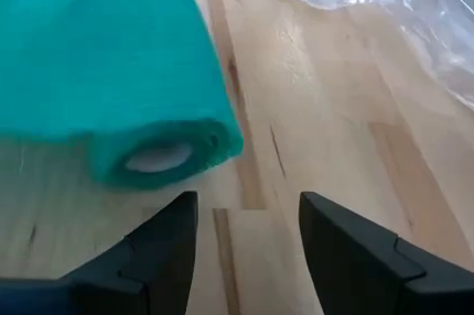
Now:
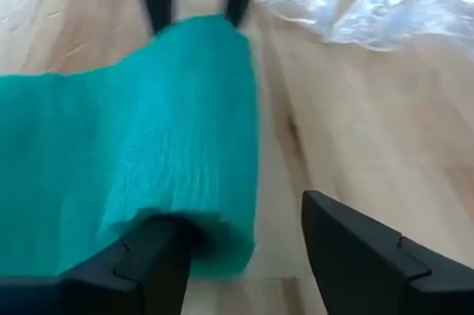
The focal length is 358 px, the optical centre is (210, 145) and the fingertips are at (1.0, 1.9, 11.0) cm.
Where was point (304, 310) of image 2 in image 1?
[232, 241]
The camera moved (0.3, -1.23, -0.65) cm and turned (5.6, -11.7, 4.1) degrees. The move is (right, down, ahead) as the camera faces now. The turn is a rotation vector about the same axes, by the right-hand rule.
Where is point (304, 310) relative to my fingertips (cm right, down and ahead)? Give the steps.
Same point in image 1: (232, 241)
Lens distortion: small
Corrected for the turn = (232, 241) rotated by (-5.6, 11.7, -4.1) degrees = (318, 279)
Parallax in y = 279 - 310 = -31 px
Pixels from centre = 279 - 145 = 134 px
Depth = (focal length × move down - pixels from centre × move ahead) / parallax = (358 × (-1.23) - 134 × (-0.65)) / (-31) = (-440.34 - (-87.1)) / (-31) = -353.24 / (-31) = 11.4 cm
Right of the camera = (x - centre x) × depth / focal length = (304 - 210) × 11.4 / 358 = 3.0 cm
Down from the camera = (y - centre y) × depth / focal length = (310 - 145) × 11.4 / 358 = 5.3 cm
Offset = (right, down, depth) - fingertips = (3.0, 5.3, 11.4) - (1.0, 1.9, 11.0) = (2.0, 3.4, 0.4) cm
Between the fingers? no
